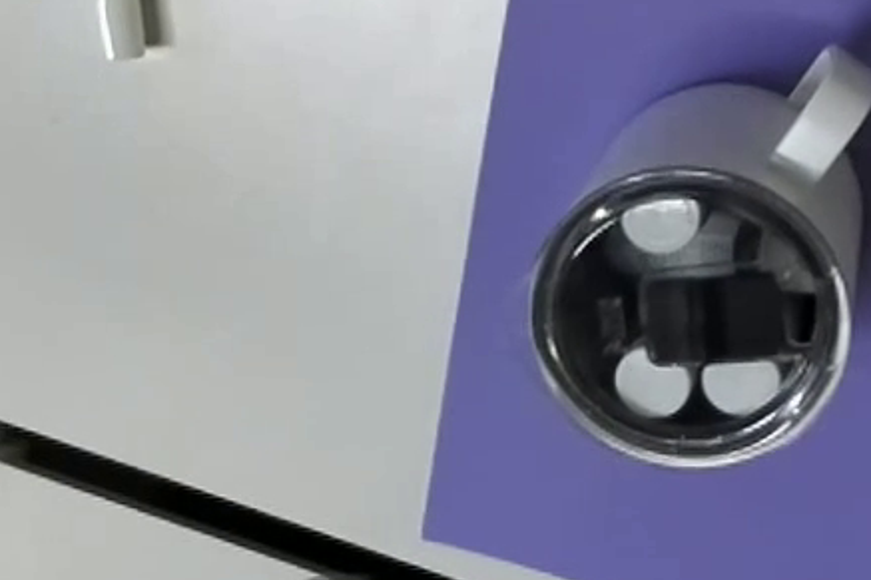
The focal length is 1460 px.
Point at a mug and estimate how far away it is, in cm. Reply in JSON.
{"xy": [696, 274], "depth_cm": 38.2}
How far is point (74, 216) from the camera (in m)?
0.530
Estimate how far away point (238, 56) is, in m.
0.486
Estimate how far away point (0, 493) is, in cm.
60.0
